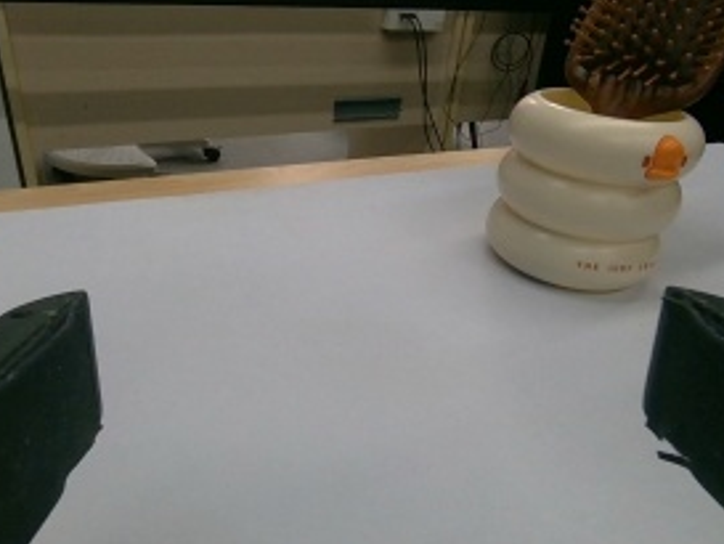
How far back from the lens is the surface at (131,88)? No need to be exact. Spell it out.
fifty-two inches
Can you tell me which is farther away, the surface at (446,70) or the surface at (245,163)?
the surface at (245,163)
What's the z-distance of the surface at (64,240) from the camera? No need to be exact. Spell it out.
thirteen inches
